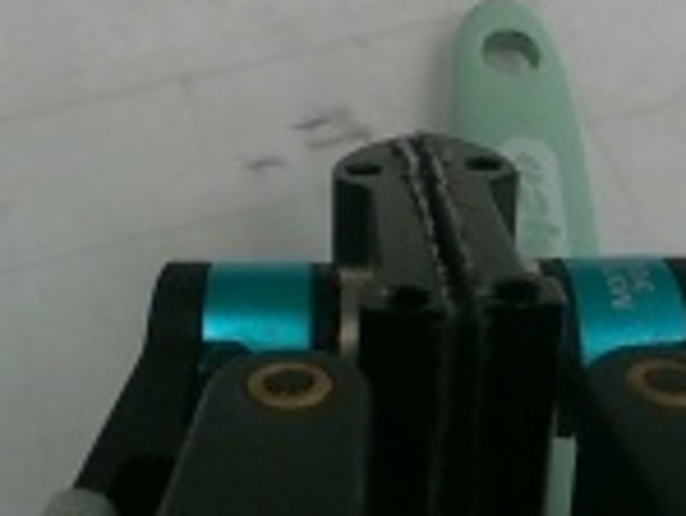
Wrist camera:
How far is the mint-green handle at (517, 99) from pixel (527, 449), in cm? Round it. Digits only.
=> 6
